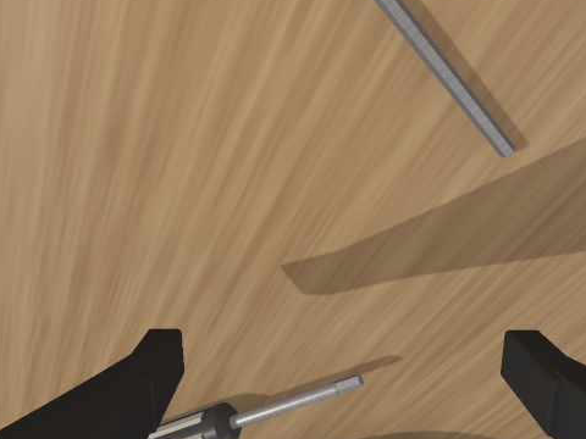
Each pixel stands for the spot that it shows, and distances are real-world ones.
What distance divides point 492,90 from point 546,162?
0.03 meters

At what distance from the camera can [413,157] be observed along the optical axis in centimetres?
11.7

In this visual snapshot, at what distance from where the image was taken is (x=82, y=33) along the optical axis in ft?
0.33

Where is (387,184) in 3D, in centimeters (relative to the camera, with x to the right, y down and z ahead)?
(2.7, -1.0, 12.2)

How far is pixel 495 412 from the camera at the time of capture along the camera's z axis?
187mm

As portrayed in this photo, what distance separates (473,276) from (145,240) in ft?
0.35

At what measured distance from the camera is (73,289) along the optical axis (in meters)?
0.15

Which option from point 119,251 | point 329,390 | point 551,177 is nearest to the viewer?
point 551,177

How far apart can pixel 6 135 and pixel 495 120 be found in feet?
0.43

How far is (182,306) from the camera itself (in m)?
0.15

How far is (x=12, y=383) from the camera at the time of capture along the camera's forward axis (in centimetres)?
18.4

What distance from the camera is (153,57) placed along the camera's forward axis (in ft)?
0.34

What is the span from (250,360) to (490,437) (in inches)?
4.77

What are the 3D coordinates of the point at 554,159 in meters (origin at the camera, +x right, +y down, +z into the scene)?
(0.072, -0.017, 0.116)

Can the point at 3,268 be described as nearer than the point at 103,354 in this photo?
Yes

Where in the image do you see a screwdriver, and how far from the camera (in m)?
(227, 423), 0.176 m

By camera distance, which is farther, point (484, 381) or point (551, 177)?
point (484, 381)

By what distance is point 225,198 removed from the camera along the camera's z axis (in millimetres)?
126
